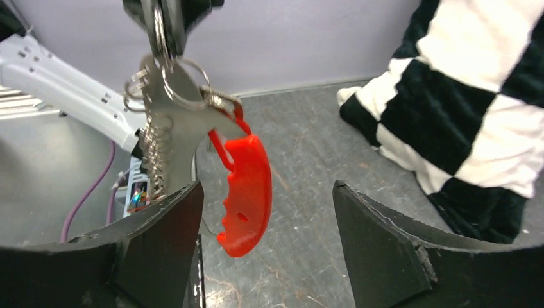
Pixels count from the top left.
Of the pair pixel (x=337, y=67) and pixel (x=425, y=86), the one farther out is pixel (x=337, y=67).
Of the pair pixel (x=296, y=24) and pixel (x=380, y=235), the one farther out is pixel (x=296, y=24).
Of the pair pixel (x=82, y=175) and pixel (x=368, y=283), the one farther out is pixel (x=82, y=175).
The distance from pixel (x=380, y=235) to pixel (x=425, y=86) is 46.6 cm.
